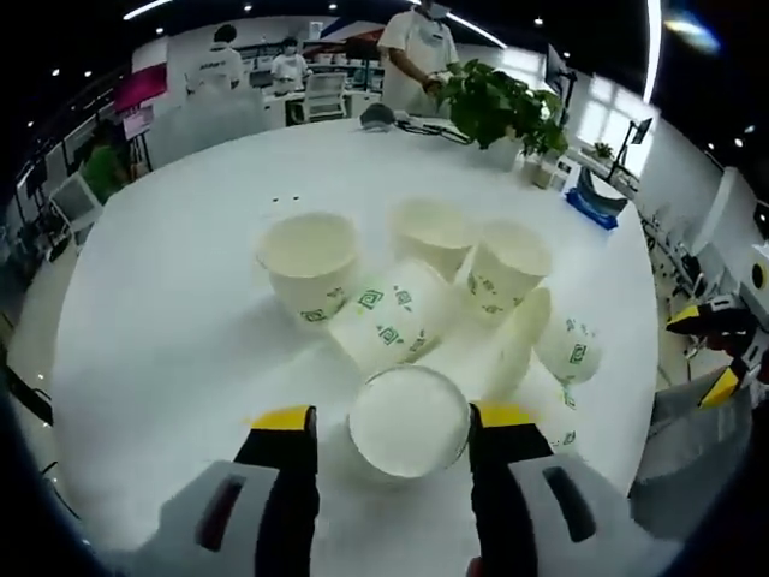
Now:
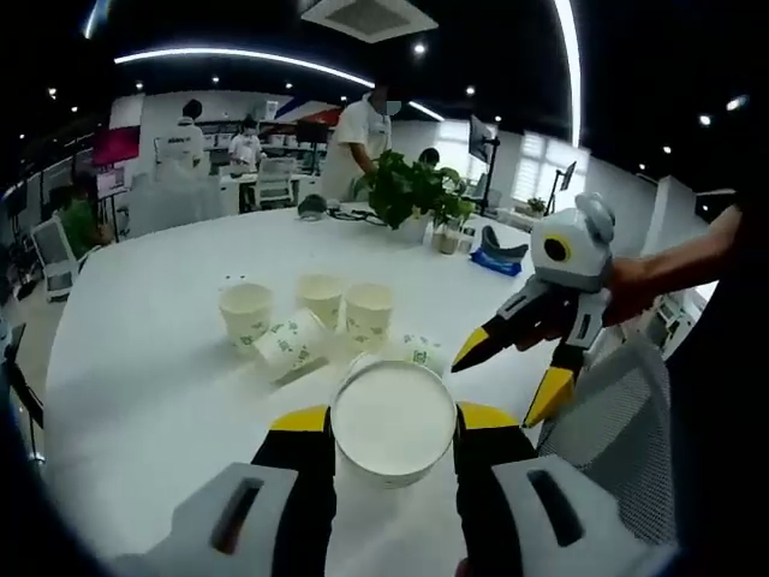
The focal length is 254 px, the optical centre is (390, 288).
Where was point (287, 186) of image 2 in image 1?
[339, 102]
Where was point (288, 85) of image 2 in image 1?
[332, 6]
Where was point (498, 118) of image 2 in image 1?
[566, 54]
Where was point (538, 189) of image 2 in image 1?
[604, 135]
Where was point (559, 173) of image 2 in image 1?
[633, 125]
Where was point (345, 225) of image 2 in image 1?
[418, 139]
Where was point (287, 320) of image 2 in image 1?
[390, 284]
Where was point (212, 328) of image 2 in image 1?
[252, 281]
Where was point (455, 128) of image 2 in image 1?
[521, 57]
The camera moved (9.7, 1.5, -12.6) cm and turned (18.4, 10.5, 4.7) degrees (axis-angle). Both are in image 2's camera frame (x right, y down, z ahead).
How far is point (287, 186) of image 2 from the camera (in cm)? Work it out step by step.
In image 1: (339, 102)
Lens distortion: too large to triangulate
Estimated depth ~ 287.7 cm
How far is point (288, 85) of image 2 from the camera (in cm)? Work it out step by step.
In image 1: (332, 6)
Lens distortion: too large to triangulate
Estimated depth ~ 382.1 cm
